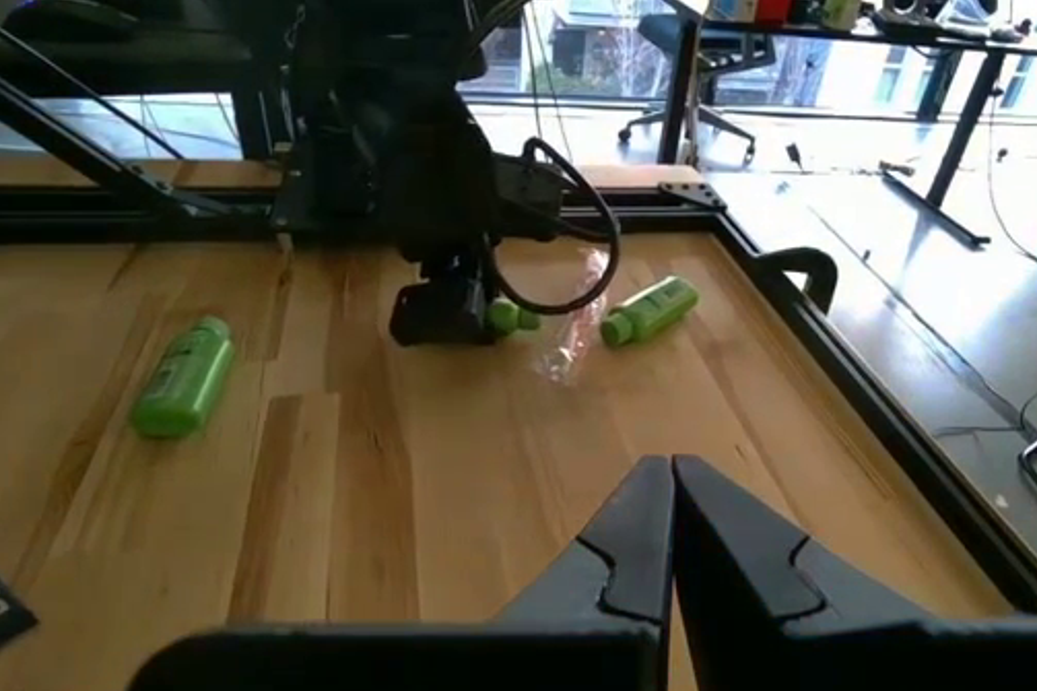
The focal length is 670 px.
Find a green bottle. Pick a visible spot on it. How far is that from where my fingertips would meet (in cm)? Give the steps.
Where the fingertips would meet: at (680, 475), depth ≈ 10.9 cm
Green bottle: at (178, 401), depth ≈ 39.2 cm
Forward = object depth − fingertip depth = 39.2 − 10.9 = 28.3 cm
Right of the fingertips ≈ -27.0 cm
Down from the fingertips ≈ 0.5 cm
Total distance = √(forward² + right² + down²) = √(28.3² + (-27.0)² + 0.5²) = 39.1 cm
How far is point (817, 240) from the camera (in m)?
2.82
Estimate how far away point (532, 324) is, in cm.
52.9
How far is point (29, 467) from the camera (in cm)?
36.8
